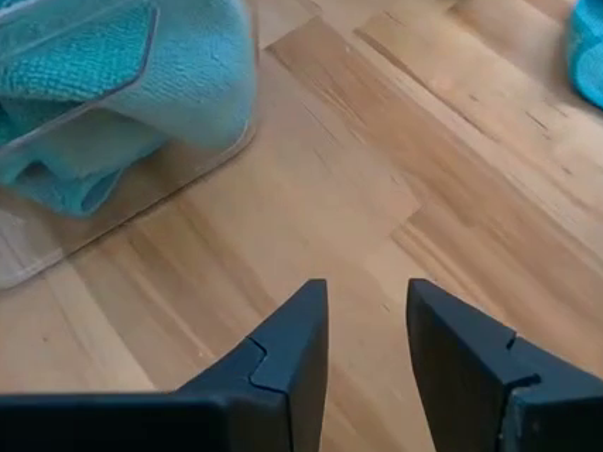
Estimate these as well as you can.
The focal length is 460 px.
What's the 3D distance the surface at x=148, y=243 to the surface at x=557, y=17? I need it in millimetres. Leave out the unit.

244

What is the depth value of the surface at x=446, y=20? I need it in millimetres. Leave out the unit.

245

farther from camera: the surface at x=148, y=243 or the surface at x=557, y=17?

surface at x=557, y=17

